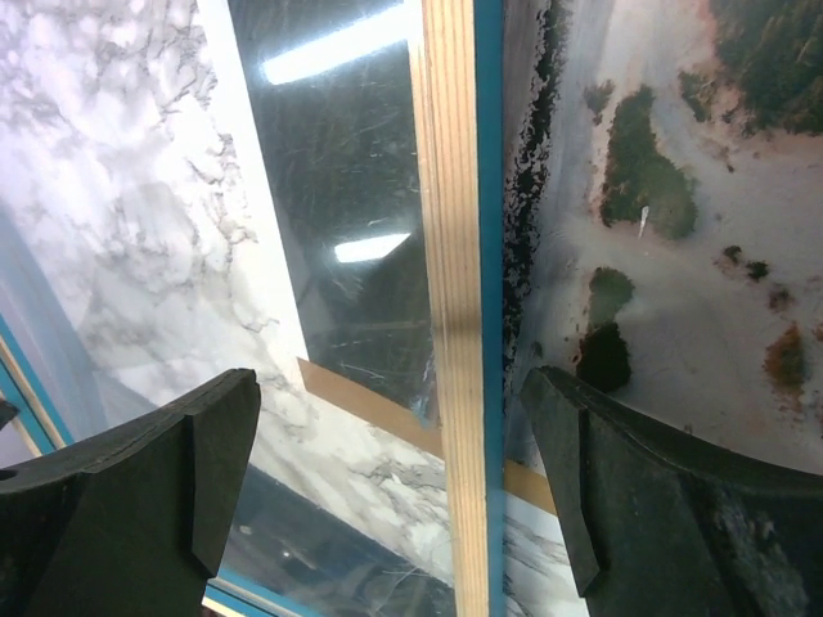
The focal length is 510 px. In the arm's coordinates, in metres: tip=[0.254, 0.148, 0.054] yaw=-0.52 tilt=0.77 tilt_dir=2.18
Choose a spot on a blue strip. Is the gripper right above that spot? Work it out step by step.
Blue strip: pixel (490, 45)
Where the gripper would land: (444, 341)
Gap right in the picture ~ 0.006 m
Gap up in the picture ~ 0.085 m
Picture right, in the arm's axes = (cos(yaw), sin(yaw)) = (cos(-0.52), sin(-0.52)) = (0.868, -0.497)
Picture up, in the arm's axes = (-sin(yaw), cos(yaw)) = (0.497, 0.868)
Move = gap right * picture right + gap up * picture up = 0.006 * (0.868, -0.497) + 0.085 * (0.497, 0.868) = (0.047, 0.071) m
Target = tip + move = (0.254, 0.148) + (0.047, 0.071) = (0.301, 0.219) m
Distance to move = sqrt(0.047**2 + 0.071**2) = 0.085 m
Lined up (within 0.02 m)? 0.085 >= 0.02, so no
